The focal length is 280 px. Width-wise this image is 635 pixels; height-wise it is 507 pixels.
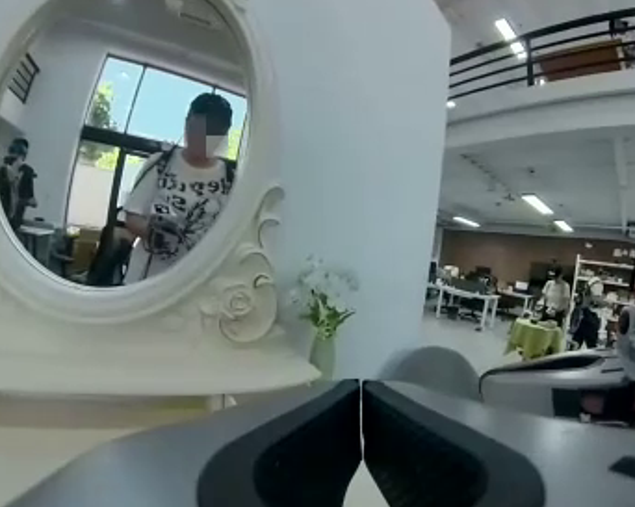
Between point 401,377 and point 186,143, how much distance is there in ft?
2.627

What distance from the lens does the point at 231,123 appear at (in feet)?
1.668

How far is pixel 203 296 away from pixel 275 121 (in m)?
0.353

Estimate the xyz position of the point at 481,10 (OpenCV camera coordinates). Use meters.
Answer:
(2.412, -3.822, 3.022)

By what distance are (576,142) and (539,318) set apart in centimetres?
227.6

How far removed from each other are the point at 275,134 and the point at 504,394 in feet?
1.766

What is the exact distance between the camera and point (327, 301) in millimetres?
506

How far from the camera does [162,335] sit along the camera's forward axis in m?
0.467

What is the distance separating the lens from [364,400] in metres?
0.101

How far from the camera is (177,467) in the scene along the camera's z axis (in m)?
0.056

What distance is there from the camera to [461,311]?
5.009m

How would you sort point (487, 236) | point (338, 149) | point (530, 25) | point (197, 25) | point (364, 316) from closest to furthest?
1. point (197, 25)
2. point (338, 149)
3. point (364, 316)
4. point (530, 25)
5. point (487, 236)

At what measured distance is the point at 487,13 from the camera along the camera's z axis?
3030 millimetres

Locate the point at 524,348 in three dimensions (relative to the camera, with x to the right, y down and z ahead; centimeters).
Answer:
(253.0, 122.2, 283.2)

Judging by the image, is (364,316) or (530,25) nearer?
(364,316)

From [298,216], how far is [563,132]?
273.0cm

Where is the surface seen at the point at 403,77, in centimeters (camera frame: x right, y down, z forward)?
(25.4, -55.1, 75.2)

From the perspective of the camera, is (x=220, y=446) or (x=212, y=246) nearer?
(x=220, y=446)

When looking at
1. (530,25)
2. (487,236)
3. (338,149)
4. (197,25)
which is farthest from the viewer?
(487,236)

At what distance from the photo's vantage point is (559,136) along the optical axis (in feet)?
6.284

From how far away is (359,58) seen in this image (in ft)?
2.106

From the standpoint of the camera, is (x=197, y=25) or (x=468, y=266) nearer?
(x=197, y=25)

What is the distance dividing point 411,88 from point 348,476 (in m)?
0.960
